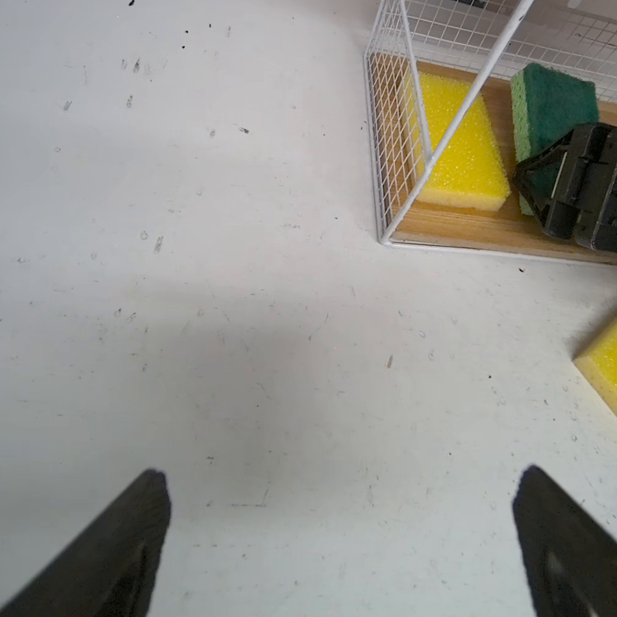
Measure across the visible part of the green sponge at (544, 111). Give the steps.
True size ≈ 7.1 cm
Endpoints: (512, 113), (597, 108)
Apparent size = √((597 − 512)² + (113 − 108)²) = 85 px
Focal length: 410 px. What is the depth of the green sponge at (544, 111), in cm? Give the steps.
Distance from the camera = focal length × true size / apparent size = 410 × 7.1 / 85 = 34.2 cm
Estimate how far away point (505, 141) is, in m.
0.365
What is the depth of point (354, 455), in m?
0.224
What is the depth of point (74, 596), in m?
0.063
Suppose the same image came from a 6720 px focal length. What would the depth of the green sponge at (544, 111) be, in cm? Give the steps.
Distance from the camera = focal length × true size / apparent size = 6720 × 7.1 / 85 = 561.3 cm
